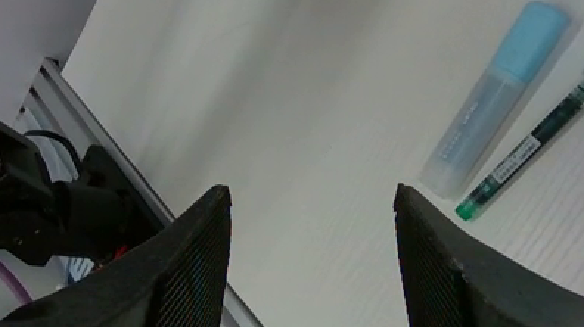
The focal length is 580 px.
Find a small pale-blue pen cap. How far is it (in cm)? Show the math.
Position in the image: (536, 33)
Edge pixels: (510, 74), (553, 5)
Apparent size = √((553 − 510)² + (74 − 5)²) = 81 px
Real size ≈ 4.2 cm
Distance = focal length × real size / apparent size = 580 × 4.2 / 81 = 30.1 cm
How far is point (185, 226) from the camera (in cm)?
11.5
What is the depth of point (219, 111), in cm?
47.8
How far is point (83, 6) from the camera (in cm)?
73.1
